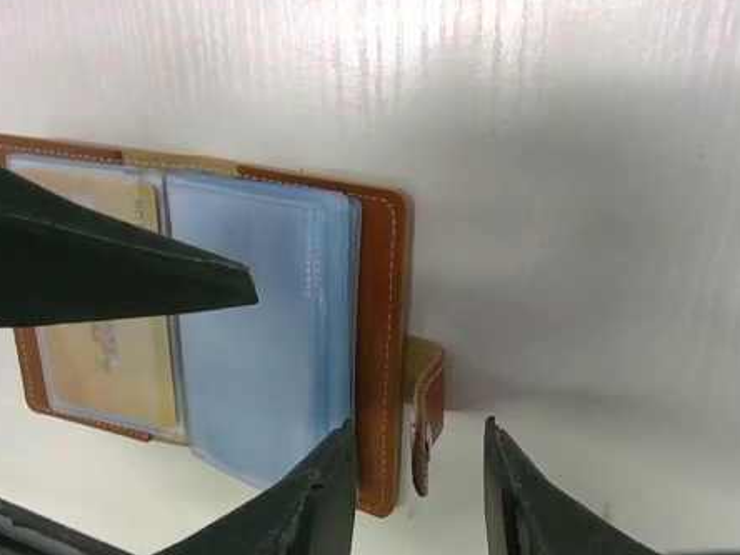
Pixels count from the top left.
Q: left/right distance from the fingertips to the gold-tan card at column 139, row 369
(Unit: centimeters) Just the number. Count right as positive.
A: -9.8
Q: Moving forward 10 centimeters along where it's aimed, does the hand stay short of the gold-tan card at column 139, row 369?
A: No.
